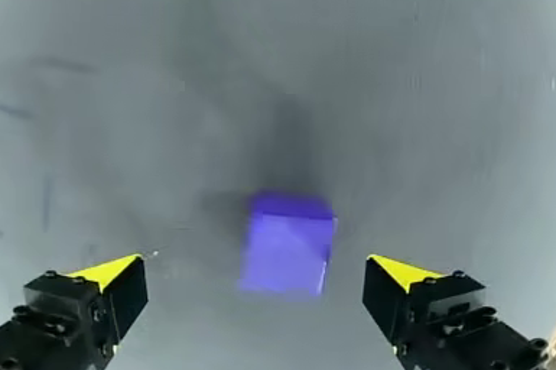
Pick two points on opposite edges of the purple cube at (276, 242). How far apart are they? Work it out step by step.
Actual size ~ 3.0 cm
Edge pixels: (245, 238), (331, 250)
Apparent size = sqrt((331 - 245)**2 + (250 - 238)**2) = 87 px
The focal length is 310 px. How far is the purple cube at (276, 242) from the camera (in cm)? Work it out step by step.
Distance from the camera = focal length * actual size / apparent size = 310 * 3.0 / 87 = 10.7 cm
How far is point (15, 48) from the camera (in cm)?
12.9
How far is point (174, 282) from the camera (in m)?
0.140
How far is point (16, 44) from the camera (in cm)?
12.9
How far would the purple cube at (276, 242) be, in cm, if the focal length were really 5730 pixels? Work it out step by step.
Distance from the camera = focal length * actual size / apparent size = 5730 * 3.0 / 87 = 197.6 cm
